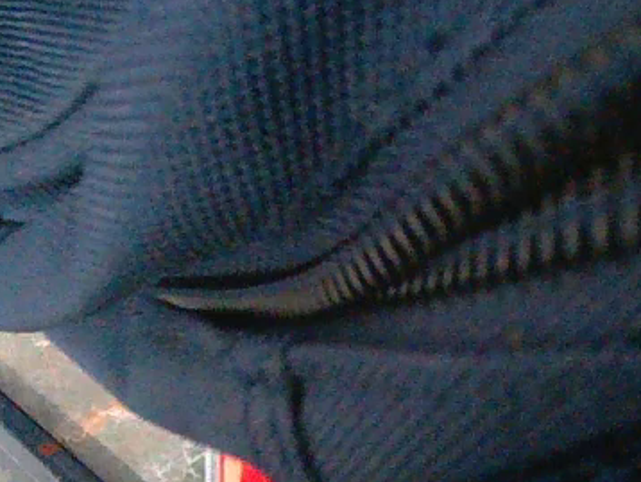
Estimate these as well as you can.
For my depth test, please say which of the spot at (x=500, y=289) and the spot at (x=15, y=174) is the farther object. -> The spot at (x=15, y=174) lies farther out.
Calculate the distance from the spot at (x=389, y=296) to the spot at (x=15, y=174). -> Roughly 4.9 cm in a straight line.
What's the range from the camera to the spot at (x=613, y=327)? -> I'd estimate 5.3 cm.
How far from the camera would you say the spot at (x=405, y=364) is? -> Roughly 6.4 cm.
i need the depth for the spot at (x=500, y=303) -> About 5.9 cm from the camera.
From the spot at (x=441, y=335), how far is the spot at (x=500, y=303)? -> Estimated: 0.6 cm.
